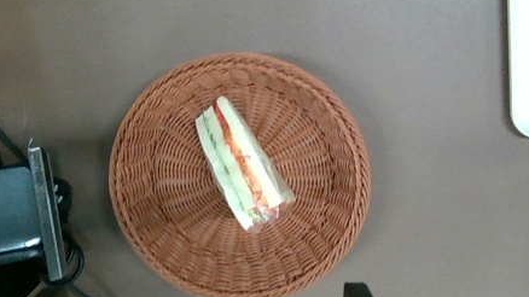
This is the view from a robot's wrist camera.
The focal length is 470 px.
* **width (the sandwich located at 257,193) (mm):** 56
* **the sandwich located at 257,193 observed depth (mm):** 453
